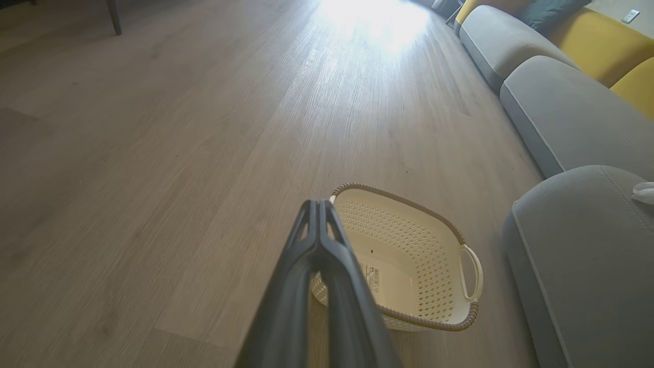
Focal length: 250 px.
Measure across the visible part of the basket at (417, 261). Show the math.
Real size ≈ 26.0 cm
Opposite edges: (387, 192), (448, 330)
Size in pixels = sqrt((448 - 387)^2 + (330 - 192)^2) = 151 px
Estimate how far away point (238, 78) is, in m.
0.894
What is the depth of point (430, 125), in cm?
110.2
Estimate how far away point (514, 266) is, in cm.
64.6
